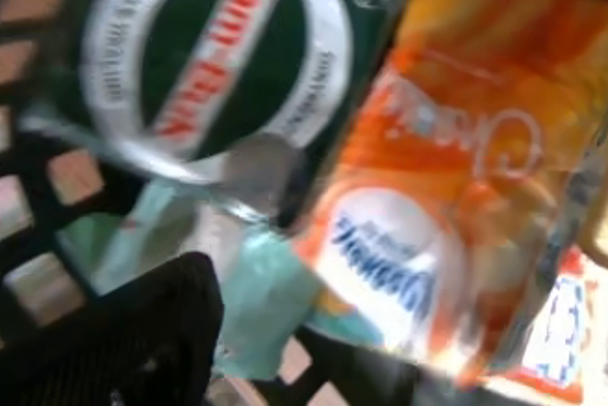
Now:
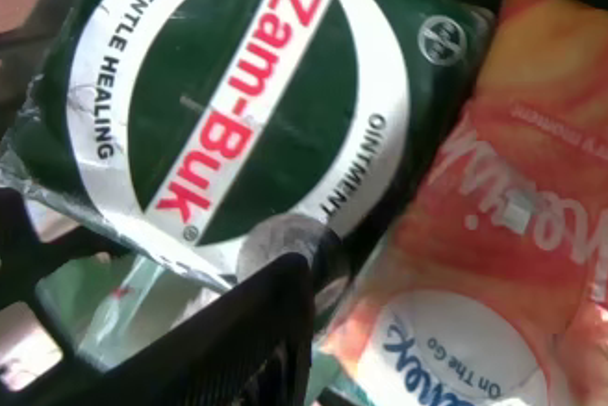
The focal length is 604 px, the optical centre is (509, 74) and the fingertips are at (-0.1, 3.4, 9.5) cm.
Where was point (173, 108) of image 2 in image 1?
[167, 59]
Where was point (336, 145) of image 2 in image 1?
[293, 79]
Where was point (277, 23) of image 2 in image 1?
out of view
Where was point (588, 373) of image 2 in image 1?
[473, 229]
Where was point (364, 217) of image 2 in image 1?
[317, 133]
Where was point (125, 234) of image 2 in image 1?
[129, 157]
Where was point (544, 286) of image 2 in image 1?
[441, 172]
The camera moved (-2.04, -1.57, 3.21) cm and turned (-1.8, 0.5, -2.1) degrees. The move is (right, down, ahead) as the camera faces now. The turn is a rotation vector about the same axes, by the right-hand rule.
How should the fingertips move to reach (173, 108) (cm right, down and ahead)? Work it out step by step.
Match in image 1: (167, 59)
Lens distortion: small
Corrected for the turn = (167, 59) rotated by (1.8, -0.5, 2.1) degrees = (161, 27)
Disparity in y = 27 − 108 = -81 px
Pixels from centre = 27 − 74 = -47 px
Depth = (focal length × move down − pixels from centre × move ahead) ÷ disparity = (604 × (-1.57) − (-47) × 3.21) ÷ (-81) = (-948.28 − (-150.87)) ÷ (-81) = -797.41 ÷ (-81) = 9.8 cm
Right of the camera = (x − centre x) × depth ÷ focal length = (173 − 509) × 9.8 ÷ 604 = -5.5 cm
Down from the camera = (y − centre y) × depth ÷ focal length = (108 − 74) × 9.8 ÷ 604 = 0.6 cm
Offset = (right, down, depth) − fingertips = (-5.5, 0.6, 9.8) − (-0.1, 3.4, 9.5) = (-5.4, -2.8, 0.3) cm
Would closing now pinch that exact spot? no
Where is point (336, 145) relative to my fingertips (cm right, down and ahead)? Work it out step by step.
Match in image 1: (293, 79)
Lens distortion: small
Corrected for the turn = (293, 79) rotated by (1.8, -0.5, 2.1) degrees = (287, 52)
Disparity in y = 52 − 145 = -93 px
Pixels from centre = 52 − 74 = -22 px
Depth = (focal length × move down − pixels from centre × move ahead) ÷ disparity = (604 × (-1.57) − (-22) × 3.21) ÷ (-93) = (-948.28 − (-70.62)) ÷ (-93) = -877.66 ÷ (-93) = 9.4 cm
Right of the camera = (x − centre x) × depth ÷ focal length = (336 − 509) × 9.4 ÷ 604 = -2.7 cm
Down from the camera = (y − centre y) × depth ÷ focal length = (145 − 74) × 9.4 ÷ 604 = 1.1 cm
Offset = (right, down, depth) − fingertips = (-2.7, 1.1, 9.4) − (-0.1, 3.4, 9.5) = (-2.6, -2.3, -0.1) cm
Would closing now pinch that exact spot? no
